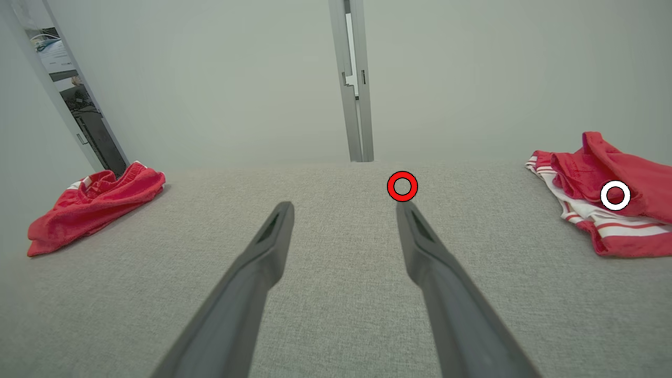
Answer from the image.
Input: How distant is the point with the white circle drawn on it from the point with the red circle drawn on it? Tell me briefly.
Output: It's about 22.6 centimeters.
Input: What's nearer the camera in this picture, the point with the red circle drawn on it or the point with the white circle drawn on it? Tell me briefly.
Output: Closer: the point with the white circle drawn on it
